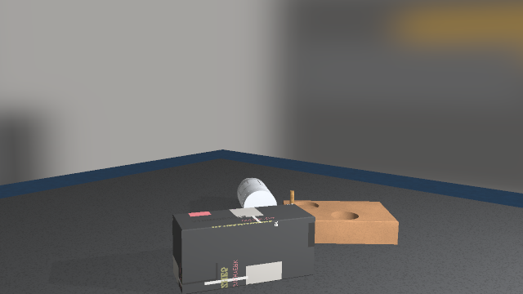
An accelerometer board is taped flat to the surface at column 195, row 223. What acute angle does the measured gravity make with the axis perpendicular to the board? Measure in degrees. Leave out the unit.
0
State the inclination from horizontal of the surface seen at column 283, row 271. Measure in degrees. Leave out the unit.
90
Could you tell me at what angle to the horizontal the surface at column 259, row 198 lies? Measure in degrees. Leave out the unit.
90
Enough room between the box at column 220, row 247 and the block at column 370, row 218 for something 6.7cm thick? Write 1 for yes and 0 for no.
0
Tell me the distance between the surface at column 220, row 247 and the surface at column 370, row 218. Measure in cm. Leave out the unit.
22.6
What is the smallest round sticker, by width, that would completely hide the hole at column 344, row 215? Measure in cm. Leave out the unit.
3.6
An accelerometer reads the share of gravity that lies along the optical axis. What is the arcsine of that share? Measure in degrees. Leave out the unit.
9
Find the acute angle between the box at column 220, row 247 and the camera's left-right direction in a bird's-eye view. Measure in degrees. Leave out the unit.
20
